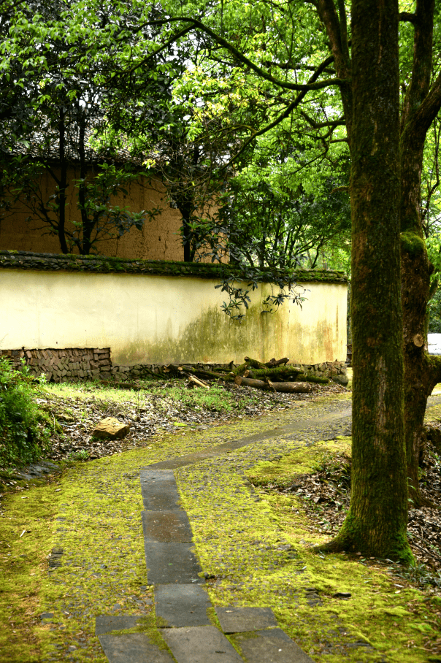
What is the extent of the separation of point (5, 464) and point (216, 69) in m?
9.85

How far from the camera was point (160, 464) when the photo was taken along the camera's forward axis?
6.02 meters

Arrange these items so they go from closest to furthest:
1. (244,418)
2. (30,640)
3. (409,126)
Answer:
(30,640), (409,126), (244,418)

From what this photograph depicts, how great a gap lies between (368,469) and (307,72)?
34.6 feet

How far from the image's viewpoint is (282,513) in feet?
15.2

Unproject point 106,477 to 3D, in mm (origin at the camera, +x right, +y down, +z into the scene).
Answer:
(-1173, 1495, 5535)

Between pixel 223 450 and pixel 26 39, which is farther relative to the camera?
pixel 26 39

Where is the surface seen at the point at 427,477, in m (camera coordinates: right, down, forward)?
(2.69, 1.90, 7.00)

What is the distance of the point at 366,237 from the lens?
3730mm

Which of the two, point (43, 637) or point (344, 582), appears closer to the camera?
point (43, 637)

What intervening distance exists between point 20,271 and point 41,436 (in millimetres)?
4648

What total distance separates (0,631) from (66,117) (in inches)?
451

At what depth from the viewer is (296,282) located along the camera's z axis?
13.9 meters

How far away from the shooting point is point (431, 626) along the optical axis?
273 centimetres

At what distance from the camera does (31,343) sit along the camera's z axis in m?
10.1

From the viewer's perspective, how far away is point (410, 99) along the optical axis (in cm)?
574

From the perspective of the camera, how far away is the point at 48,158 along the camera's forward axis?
12.7 m

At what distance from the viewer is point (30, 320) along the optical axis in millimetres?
10125

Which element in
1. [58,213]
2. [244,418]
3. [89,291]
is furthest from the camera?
[58,213]

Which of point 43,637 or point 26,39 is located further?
point 26,39

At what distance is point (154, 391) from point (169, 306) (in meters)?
2.69

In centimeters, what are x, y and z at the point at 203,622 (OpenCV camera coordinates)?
(-9, 149, 277)

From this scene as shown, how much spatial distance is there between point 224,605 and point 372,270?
229 cm
